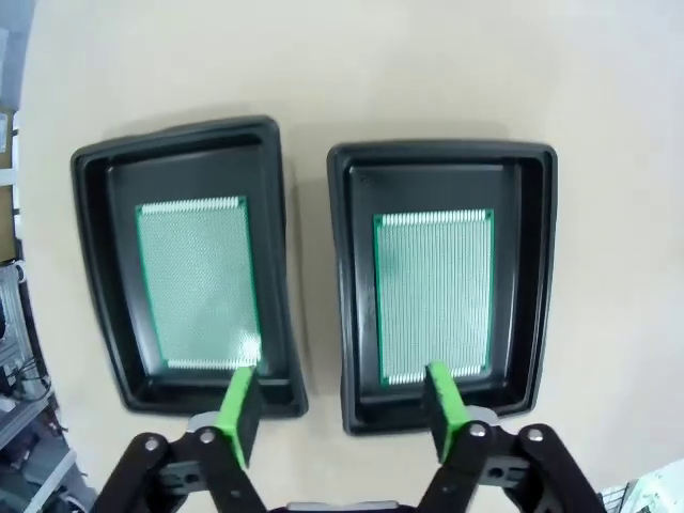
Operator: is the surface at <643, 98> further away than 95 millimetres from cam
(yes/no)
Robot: yes
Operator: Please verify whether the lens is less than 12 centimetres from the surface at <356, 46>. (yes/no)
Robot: no
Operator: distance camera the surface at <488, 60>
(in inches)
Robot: It's 8.5 inches away.
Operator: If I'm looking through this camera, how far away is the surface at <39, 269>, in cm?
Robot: About 24.4 centimetres.
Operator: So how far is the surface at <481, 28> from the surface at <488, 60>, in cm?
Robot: The distance is about 2.4 centimetres.
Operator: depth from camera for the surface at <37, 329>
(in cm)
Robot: Approximately 25.7 centimetres.
